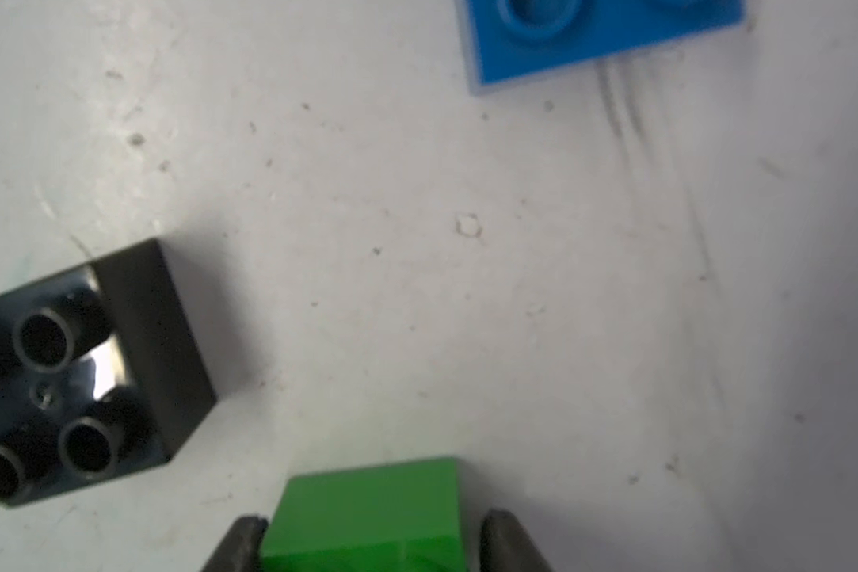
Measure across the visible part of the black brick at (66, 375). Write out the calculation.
True span ≈ 3.0 cm
Edge pixels: (32, 283), (106, 481)
Span in the image = √((106 − 32)² + (481 − 283)²) = 211 px
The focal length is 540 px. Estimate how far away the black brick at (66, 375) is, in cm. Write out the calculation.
Depth = focal length × true span ÷ span in the image = 540 × 3.0 ÷ 211 = 7.7 cm
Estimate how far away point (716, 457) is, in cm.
9.2
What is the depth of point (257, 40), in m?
0.089
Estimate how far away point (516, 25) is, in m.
0.064
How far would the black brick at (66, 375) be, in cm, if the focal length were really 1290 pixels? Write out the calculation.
Depth = focal length × true span ÷ span in the image = 1290 × 3.0 ÷ 211 = 18.3 cm
